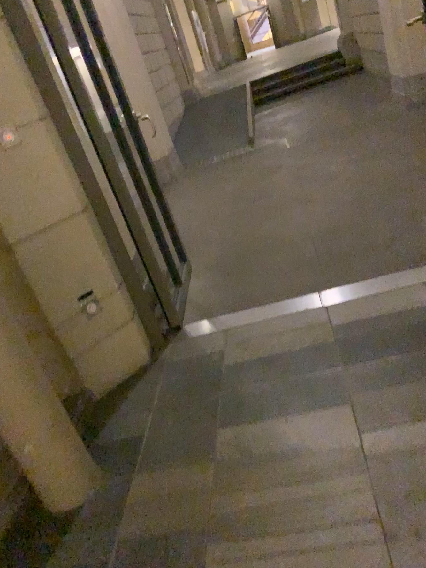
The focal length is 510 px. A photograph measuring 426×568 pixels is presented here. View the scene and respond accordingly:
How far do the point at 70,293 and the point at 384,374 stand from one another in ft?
4.39

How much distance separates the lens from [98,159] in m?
2.38

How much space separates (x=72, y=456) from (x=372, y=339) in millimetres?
1257

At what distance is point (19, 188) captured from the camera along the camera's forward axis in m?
2.02

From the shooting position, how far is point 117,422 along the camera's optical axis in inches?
84.2

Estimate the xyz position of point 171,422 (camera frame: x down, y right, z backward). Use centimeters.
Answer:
(56, -17, -204)

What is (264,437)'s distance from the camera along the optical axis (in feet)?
5.95

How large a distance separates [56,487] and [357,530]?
3.28 feet

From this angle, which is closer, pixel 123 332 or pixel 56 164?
pixel 56 164

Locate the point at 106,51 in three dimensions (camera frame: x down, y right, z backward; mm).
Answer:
(-1348, -620, -2919)

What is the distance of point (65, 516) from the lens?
1.76m

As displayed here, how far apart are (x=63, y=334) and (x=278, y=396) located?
0.98 meters

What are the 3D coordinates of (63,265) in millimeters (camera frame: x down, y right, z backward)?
(-82, -650, -2193)

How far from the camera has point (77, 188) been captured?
223cm

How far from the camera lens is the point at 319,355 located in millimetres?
2139

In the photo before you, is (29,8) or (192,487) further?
(29,8)

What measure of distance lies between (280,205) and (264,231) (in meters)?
0.53

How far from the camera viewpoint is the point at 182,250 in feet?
12.0

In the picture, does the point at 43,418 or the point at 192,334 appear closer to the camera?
the point at 43,418

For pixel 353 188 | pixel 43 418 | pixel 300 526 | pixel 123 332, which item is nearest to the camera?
pixel 300 526

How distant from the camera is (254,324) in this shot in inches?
100

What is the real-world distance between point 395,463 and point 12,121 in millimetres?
1831

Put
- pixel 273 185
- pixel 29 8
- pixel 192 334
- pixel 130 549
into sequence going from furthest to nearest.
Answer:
pixel 273 185 > pixel 192 334 > pixel 29 8 > pixel 130 549
